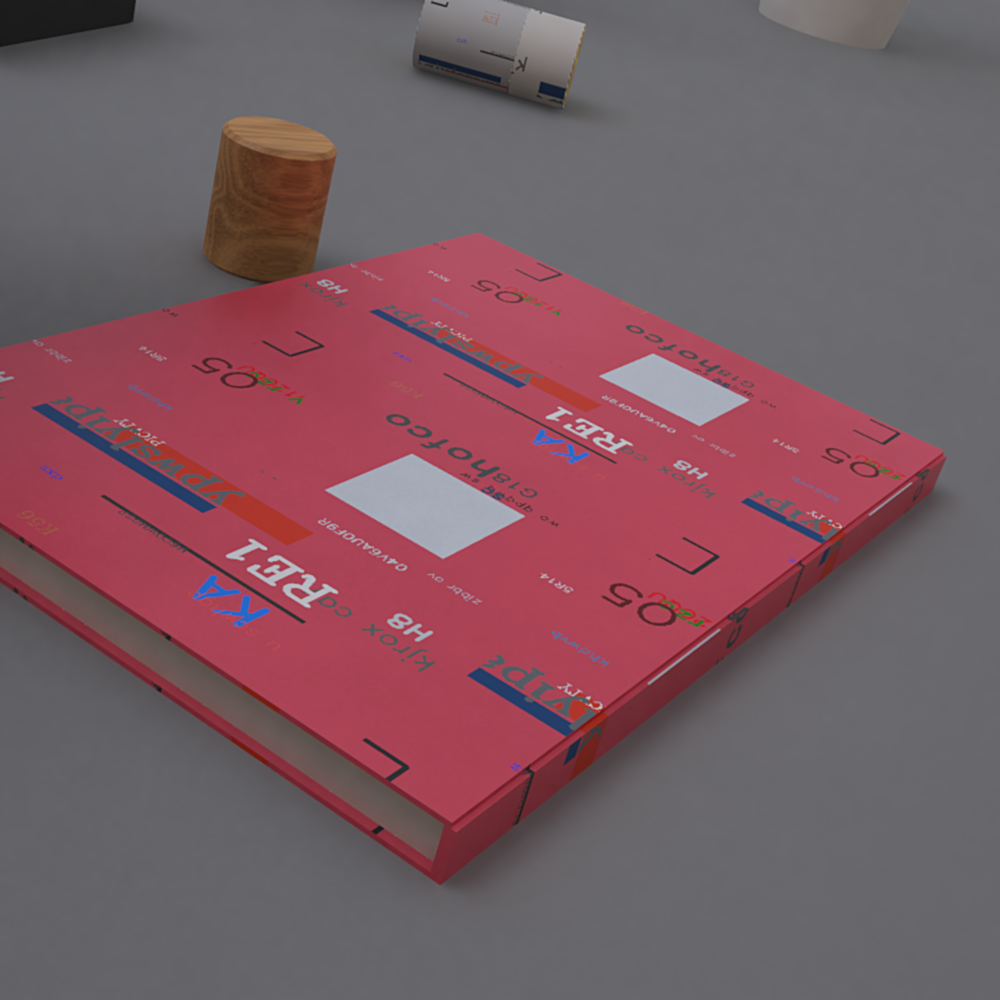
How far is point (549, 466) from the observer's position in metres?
0.312

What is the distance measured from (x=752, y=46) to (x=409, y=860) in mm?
706

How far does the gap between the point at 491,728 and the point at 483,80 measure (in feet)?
1.387

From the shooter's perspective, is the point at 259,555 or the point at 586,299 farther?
the point at 586,299

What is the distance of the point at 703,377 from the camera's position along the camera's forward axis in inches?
14.74

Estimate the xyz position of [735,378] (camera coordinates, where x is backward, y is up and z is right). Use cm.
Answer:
(-37.9, 2.9, 5.7)

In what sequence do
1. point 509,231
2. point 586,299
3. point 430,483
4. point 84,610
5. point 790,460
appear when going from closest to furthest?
point 84,610 → point 430,483 → point 790,460 → point 586,299 → point 509,231

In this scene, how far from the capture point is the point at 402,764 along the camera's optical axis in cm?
21.9

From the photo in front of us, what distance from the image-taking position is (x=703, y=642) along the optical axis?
0.269m

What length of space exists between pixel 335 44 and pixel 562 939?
47.6cm

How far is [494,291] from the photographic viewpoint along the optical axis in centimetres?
39.0

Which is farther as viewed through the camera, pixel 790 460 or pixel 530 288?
pixel 530 288

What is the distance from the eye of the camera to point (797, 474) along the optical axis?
1.110ft

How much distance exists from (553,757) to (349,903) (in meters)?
0.039

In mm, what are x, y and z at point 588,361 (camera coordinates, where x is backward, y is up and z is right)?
(-365, 32, 21)

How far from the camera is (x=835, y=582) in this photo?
1.057 ft

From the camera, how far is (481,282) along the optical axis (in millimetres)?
394
